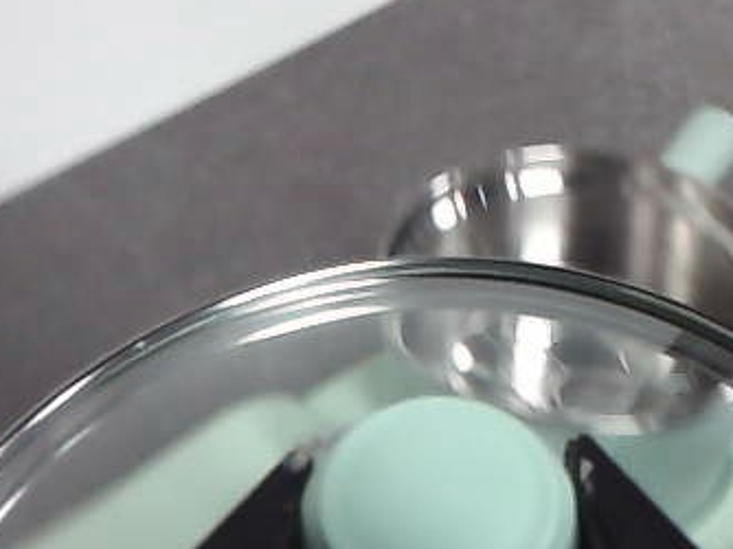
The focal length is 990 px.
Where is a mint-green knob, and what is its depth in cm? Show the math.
Pixel: (440, 506)
Edges: (306, 542), (573, 542)
Size in pixels = 573 - 306 = 267 px
Physical size ≈ 2.8 cm
Distance from the camera = focal length × physical size / size in pixels = 990 × 2.8 / 267 = 10.4 cm
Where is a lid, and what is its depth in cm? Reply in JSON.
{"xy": [152, 488], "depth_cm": 17.5}
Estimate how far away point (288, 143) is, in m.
0.695
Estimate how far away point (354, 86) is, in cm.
74.7
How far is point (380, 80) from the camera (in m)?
0.750
